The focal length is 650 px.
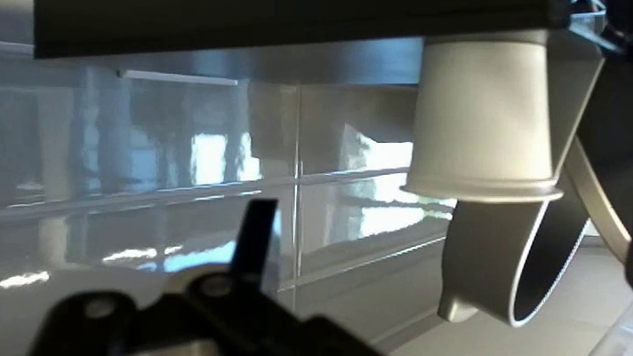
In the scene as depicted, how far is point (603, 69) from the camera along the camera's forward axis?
9.12 inches

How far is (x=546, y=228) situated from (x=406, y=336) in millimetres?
609

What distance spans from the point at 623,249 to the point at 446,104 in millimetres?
98

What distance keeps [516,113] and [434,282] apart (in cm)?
82.7

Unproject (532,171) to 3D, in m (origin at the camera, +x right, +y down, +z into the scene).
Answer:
(0.063, -0.002, 0.188)

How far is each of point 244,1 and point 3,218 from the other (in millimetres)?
280

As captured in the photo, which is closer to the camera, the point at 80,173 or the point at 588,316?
the point at 80,173

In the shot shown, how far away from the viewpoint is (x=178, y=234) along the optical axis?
54.4cm

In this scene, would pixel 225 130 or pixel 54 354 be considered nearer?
pixel 54 354

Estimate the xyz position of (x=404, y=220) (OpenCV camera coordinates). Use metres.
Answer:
(0.118, 0.057, 0.881)

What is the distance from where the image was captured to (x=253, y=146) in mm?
613

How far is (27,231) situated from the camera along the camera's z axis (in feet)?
1.414

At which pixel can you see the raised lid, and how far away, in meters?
(501, 249), 0.254 meters

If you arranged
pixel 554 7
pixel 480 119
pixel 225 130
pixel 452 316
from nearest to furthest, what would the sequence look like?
pixel 554 7, pixel 480 119, pixel 452 316, pixel 225 130

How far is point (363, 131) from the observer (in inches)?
30.24

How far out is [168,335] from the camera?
0.369 feet

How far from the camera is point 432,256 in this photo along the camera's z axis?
38.20 inches

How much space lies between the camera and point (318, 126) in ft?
2.276
